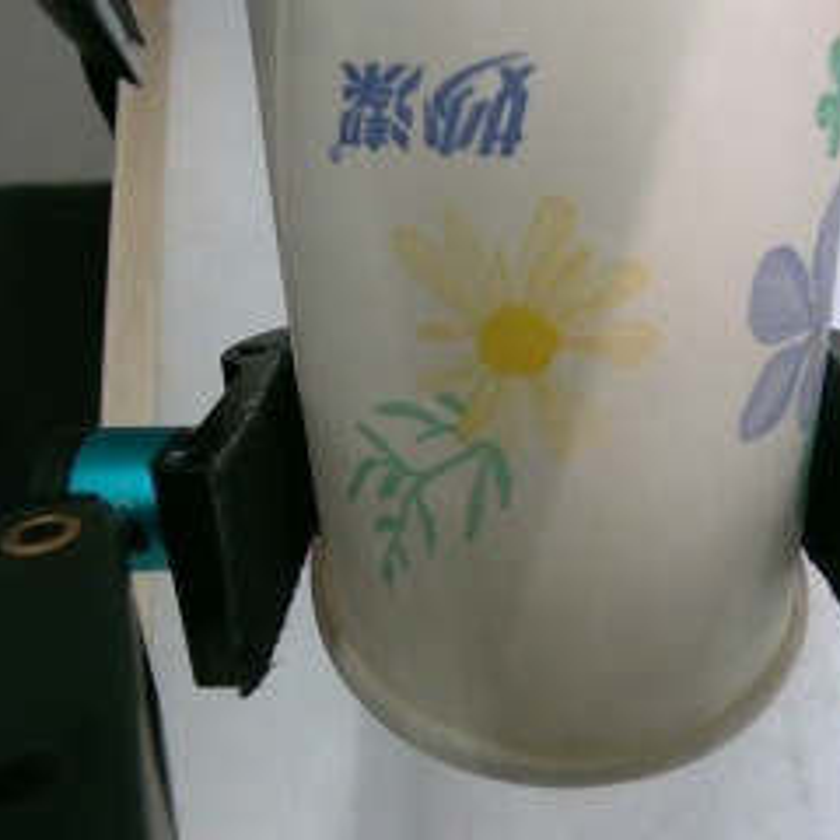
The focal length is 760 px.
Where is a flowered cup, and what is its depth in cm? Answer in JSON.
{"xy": [554, 166], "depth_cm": 6.6}
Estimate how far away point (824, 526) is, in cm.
10.0
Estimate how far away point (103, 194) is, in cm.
33.8
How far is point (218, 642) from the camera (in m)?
0.081
